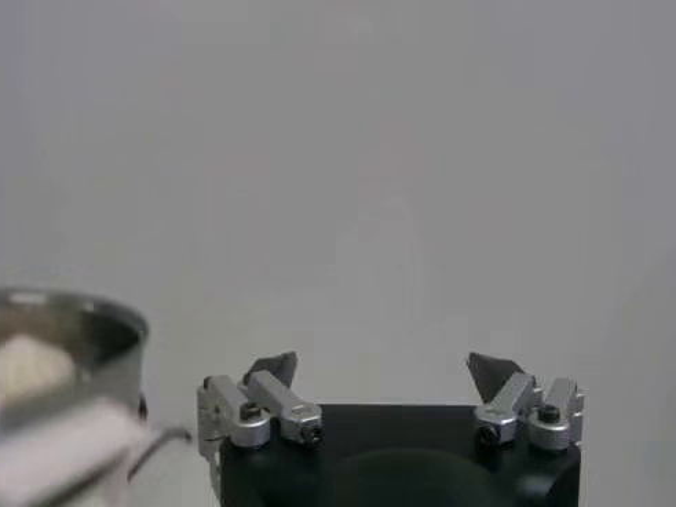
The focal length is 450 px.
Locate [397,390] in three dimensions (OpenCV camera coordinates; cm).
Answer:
(6.3, 14.6, 47.6)

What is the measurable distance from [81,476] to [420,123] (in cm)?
40.1

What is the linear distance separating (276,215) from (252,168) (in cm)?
6.4

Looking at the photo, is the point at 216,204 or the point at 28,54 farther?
the point at 28,54

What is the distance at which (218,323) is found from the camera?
0.570 m

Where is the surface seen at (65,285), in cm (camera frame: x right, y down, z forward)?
(-39.3, 4.7, 66.9)

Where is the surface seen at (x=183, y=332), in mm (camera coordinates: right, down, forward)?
(-200, 103, 597)

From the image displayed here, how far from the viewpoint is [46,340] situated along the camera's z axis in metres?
0.412

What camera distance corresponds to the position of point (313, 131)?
0.509 m

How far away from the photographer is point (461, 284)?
442mm

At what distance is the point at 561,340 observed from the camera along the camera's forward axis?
418mm

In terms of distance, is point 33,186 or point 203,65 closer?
point 203,65

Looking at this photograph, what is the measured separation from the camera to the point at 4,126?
675 mm

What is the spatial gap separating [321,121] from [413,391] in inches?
12.21

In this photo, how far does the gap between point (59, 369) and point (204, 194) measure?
0.264 meters

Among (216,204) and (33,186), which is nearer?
(216,204)

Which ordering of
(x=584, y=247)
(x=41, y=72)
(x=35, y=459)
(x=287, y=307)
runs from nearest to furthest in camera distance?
(x=35, y=459) → (x=584, y=247) → (x=287, y=307) → (x=41, y=72)

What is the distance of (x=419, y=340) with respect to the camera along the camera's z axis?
461mm

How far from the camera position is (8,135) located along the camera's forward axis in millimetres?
675

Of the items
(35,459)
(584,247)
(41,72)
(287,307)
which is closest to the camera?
(35,459)

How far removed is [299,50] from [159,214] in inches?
11.01

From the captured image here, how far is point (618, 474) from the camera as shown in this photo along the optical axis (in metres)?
0.416

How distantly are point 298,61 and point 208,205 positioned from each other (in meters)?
0.206
